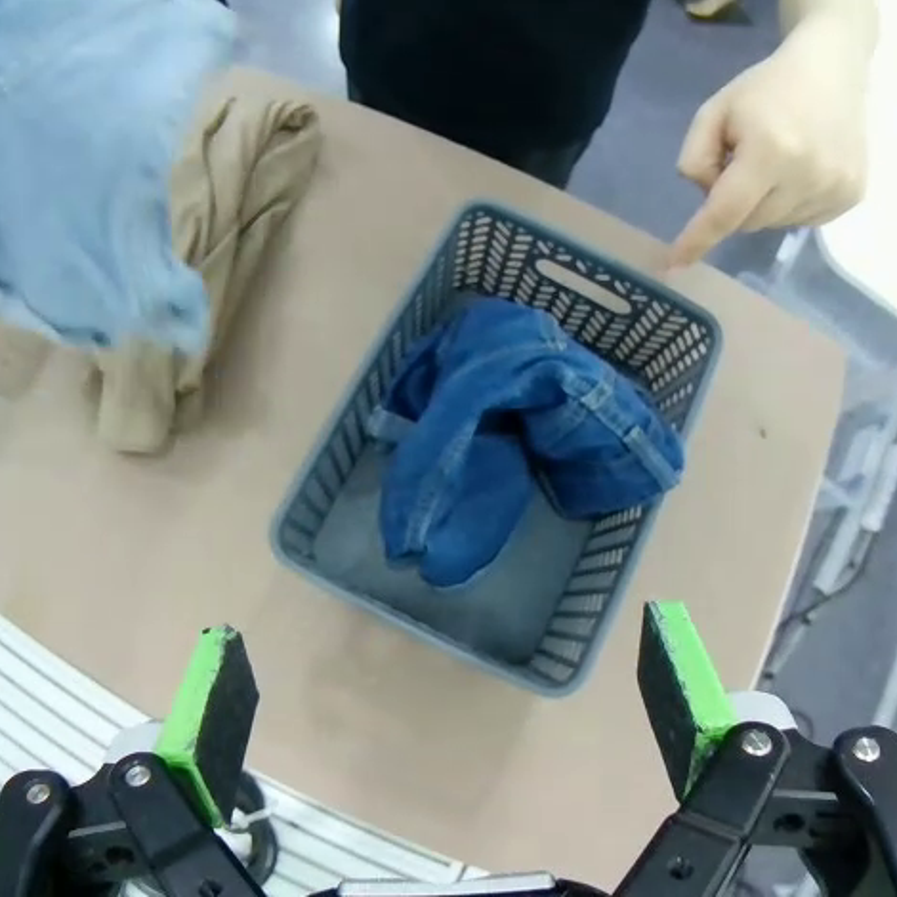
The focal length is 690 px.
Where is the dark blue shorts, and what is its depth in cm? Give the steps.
Position in the image: (506, 449)
Edges: (381, 478), (625, 374)
Size in the image = √((625 − 381)² + (478 − 374)²) = 265 px
Physical size ≈ 17.5 cm
Distance = focal length × physical size / size in the image = 690 × 17.5 / 265 = 45.6 cm
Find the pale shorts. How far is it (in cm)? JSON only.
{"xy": [41, 163], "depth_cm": 23.0}
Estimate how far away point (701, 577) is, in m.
0.579
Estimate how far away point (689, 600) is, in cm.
57.4
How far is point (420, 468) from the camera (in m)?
0.447
